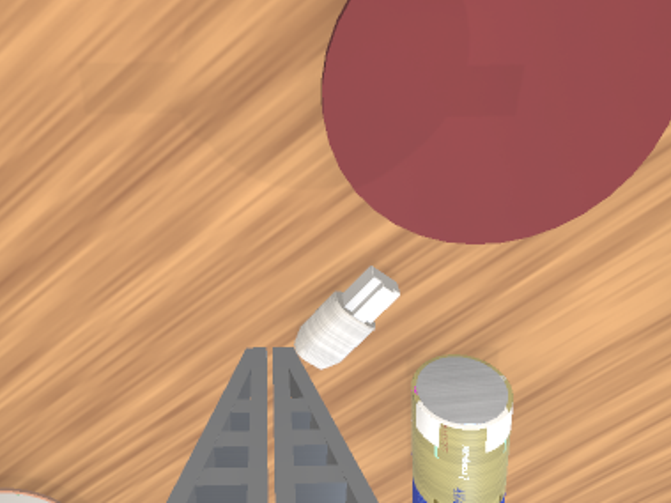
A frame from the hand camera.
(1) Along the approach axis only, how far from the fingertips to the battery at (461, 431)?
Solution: 60 mm
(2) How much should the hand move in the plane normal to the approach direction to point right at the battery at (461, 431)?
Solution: 60 mm to the right, 90 mm down
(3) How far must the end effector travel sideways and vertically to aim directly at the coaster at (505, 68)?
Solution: 67 mm to the right, 19 mm up
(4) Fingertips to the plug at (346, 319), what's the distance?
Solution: 106 mm
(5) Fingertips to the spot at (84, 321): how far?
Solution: 133 mm
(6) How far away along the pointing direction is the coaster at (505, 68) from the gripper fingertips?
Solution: 90 mm
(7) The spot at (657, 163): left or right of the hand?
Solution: right
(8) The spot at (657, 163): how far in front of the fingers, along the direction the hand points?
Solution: 94 mm
